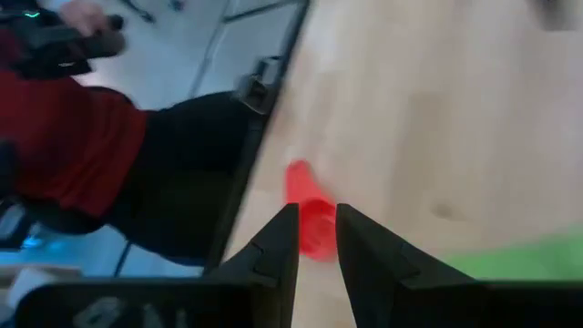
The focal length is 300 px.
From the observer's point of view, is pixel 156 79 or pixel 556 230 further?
pixel 156 79

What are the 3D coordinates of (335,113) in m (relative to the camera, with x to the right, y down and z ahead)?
(0.058, -0.065, 0.373)

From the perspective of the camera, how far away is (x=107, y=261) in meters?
1.722

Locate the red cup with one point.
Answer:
(310, 219)

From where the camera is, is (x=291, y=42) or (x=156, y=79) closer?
(x=291, y=42)

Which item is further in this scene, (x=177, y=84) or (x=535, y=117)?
(x=177, y=84)

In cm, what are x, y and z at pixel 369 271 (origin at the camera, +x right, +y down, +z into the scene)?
(2.0, 2.7, 7.4)

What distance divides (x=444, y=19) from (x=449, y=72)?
76mm

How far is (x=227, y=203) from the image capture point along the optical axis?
0.419 meters

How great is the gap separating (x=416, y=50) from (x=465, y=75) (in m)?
0.068

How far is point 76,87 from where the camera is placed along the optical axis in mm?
633

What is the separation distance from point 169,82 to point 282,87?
1928 mm

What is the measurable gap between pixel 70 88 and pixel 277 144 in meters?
0.513

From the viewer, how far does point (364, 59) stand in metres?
0.381

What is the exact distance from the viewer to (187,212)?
2.117 feet

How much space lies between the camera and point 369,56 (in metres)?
0.379

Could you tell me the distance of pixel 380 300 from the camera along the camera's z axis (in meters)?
0.068

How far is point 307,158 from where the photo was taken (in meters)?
0.371
